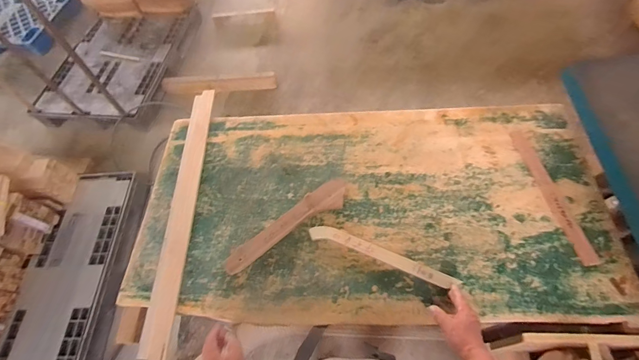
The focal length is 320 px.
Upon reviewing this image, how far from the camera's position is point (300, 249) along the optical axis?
831 millimetres

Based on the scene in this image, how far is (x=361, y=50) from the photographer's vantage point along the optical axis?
236.4 cm

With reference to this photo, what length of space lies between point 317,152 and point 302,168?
0.070 meters

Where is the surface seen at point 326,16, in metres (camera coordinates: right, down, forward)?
(0.057, -1.298, 2.518)

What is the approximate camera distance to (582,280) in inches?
28.80

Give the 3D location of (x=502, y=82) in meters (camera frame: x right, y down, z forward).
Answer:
(1.274, -0.680, 2.215)

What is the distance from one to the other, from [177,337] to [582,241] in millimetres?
1560

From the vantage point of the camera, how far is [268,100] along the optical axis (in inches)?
84.86

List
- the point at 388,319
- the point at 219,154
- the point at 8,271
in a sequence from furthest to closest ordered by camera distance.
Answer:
1. the point at 8,271
2. the point at 219,154
3. the point at 388,319

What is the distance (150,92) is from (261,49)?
861 millimetres

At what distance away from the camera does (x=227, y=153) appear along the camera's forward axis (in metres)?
1.005

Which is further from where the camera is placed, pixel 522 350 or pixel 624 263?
pixel 522 350

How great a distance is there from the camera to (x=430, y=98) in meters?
2.154

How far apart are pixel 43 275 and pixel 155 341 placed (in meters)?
1.244

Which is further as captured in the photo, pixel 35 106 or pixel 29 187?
pixel 35 106

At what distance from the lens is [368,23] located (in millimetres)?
2545

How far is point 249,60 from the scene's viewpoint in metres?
2.396

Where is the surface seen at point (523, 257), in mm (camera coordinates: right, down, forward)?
(491, 186, 766)

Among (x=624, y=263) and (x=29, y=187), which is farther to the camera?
(x=29, y=187)

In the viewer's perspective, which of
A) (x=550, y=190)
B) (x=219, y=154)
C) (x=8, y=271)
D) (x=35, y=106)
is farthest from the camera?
(x=35, y=106)

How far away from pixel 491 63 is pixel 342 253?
2144mm

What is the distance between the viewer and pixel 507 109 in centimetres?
100.9

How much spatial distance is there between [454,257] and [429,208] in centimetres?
13.7
